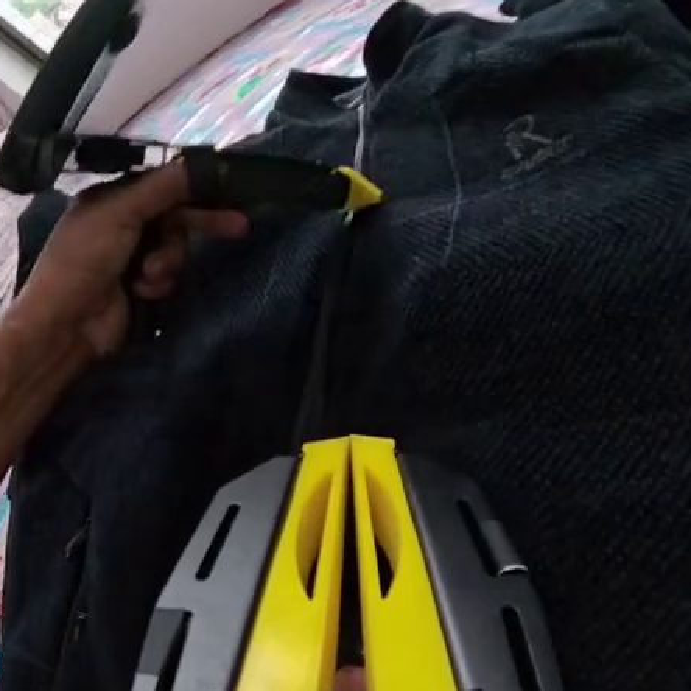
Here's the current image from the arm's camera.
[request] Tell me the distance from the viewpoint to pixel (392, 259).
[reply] Looking through the camera, pixel (392, 259) is about 243 mm away.
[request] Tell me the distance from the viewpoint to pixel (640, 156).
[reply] Looking through the camera, pixel (640, 156) is about 180 mm away.
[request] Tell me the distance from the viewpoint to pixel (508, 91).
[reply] Looking through the camera, pixel (508, 91) is about 267 mm away.
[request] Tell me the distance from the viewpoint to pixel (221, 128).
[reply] Looking through the camera, pixel (221, 128) is about 720 mm away.
